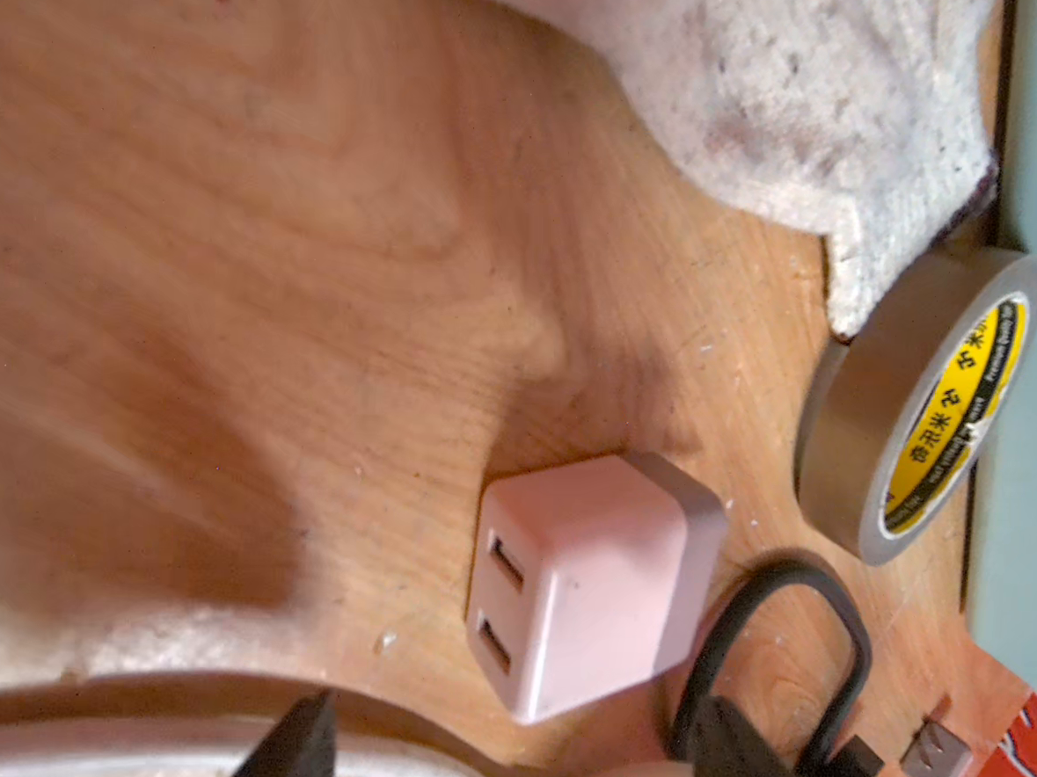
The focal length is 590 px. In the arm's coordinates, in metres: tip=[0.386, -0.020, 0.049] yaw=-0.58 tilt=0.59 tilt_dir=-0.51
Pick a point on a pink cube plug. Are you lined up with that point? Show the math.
Pink cube plug: pixel (594, 582)
Spot straight below the gripper: (416, 601)
Offset right in the image ≈ 0.024 m
Offset up in the image ≈ 0.012 m
Image right, in the arm's axes = (cos(yaw), sin(yaw)) = (cos(-0.58), sin(-0.58)) = (0.836, -0.548)
Image up, in the arm's axes = (-sin(yaw), cos(yaw)) = (0.548, 0.836)
Move = offset right × image right + offset up × image up = 0.024 × (0.836, -0.548) + 0.012 × (0.548, 0.836) = (0.027, -0.003) m
New position = tip + move = (0.386, -0.020) + (0.027, -0.003) = (0.413, -0.023) m
Distance to move = √(0.027² + (-0.003)²) = 0.027 m
Lined up (within 0.02 m)? 0.027 ≥ 0.02, so no
